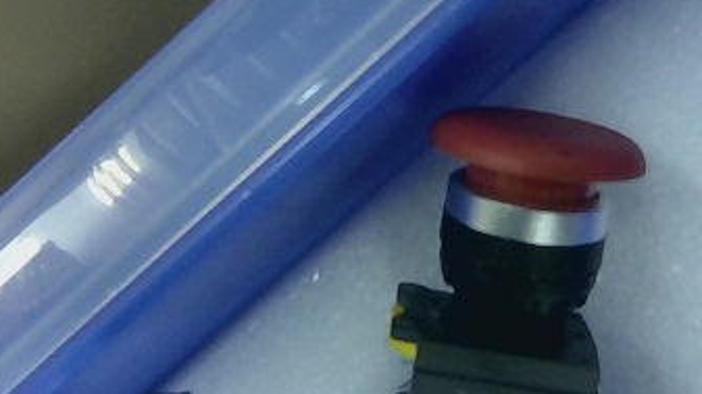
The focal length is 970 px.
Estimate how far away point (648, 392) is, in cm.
21.2
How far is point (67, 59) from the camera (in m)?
0.227
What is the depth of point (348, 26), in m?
0.159
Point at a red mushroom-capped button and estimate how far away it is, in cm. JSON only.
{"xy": [540, 161], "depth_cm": 16.1}
